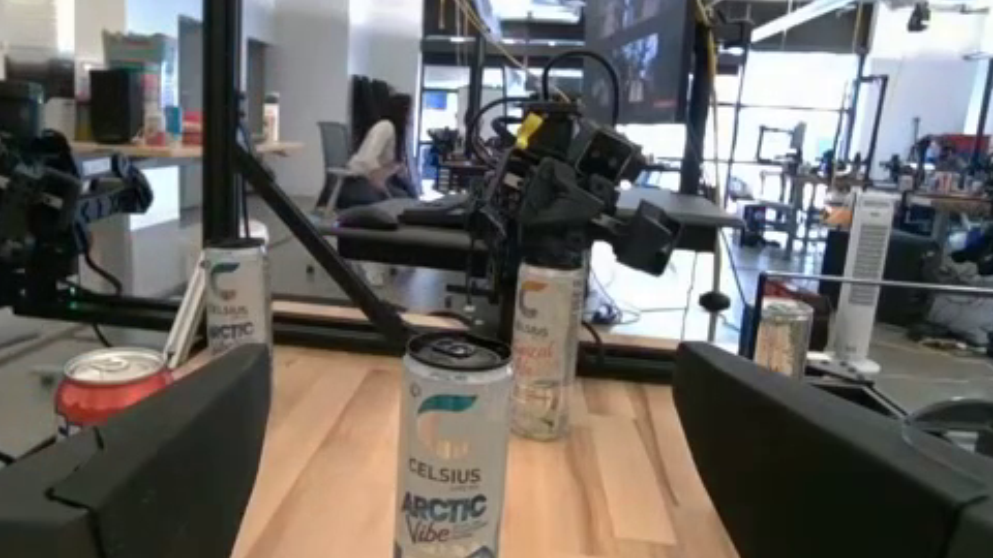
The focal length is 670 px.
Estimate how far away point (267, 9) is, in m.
5.293
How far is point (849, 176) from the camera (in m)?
4.449
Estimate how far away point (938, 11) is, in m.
4.624
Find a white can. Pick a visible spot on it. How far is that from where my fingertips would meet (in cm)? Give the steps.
Where the fingertips would meet: at (484, 365), depth: about 10.9 cm
White can: at (236, 257), depth: about 57.8 cm
Forward = object depth - fingertip depth = 57.8 - 10.9 = 46.9 cm
Right of the fingertips: about -16.7 cm
Down from the fingertips: about -1.3 cm
Straight-line distance = sqrt(forward^2 + right^2 + down^2) = sqrt(46.9^2 + (-16.7)^2 + (-1.3)^2) = 49.8 cm
